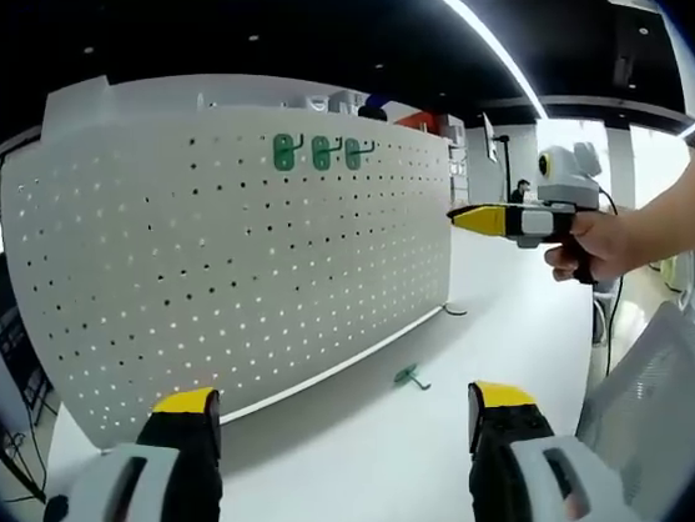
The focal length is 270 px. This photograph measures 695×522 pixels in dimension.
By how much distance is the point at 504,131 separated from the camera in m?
4.412

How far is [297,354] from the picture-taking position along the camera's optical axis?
0.337 metres

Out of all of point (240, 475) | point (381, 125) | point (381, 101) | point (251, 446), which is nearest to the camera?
point (240, 475)

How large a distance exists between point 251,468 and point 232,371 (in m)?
0.122

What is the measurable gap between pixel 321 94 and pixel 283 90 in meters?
0.531

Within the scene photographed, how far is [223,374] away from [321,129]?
323 mm

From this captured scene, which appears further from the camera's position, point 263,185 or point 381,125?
point 381,125

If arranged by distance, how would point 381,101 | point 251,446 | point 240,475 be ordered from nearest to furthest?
point 240,475
point 251,446
point 381,101

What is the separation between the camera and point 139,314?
20.1 cm

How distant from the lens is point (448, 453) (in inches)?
8.52

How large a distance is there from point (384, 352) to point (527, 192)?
4.028 meters

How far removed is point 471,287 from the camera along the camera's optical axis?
26.23 inches

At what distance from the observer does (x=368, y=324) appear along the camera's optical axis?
1.365ft

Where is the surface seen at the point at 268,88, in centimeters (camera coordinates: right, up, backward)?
(-87.9, 197.6, -244.6)

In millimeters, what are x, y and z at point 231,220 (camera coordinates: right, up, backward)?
(-121, 43, -255)

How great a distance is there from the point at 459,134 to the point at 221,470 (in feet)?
17.717

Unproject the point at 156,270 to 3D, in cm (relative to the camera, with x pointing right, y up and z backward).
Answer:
(-18.8, -0.8, -21.1)

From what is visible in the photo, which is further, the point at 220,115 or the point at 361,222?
the point at 361,222

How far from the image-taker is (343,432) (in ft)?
0.878

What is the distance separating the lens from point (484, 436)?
6.5 centimetres

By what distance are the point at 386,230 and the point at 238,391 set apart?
31.4 centimetres

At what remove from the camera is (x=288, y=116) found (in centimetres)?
27.2

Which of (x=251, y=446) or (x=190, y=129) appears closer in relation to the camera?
(x=190, y=129)
